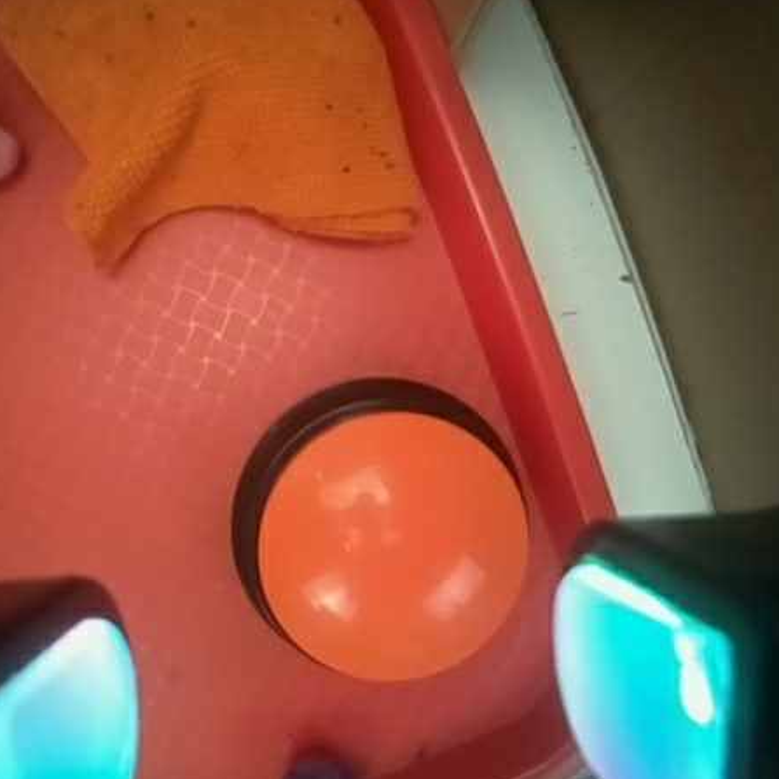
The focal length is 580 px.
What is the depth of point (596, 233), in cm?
18.4
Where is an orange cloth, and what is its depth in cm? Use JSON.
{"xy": [199, 91], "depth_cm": 13.7}
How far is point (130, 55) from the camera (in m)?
0.14
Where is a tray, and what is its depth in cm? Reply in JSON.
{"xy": [37, 414], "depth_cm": 16.6}
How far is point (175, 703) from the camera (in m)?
0.17
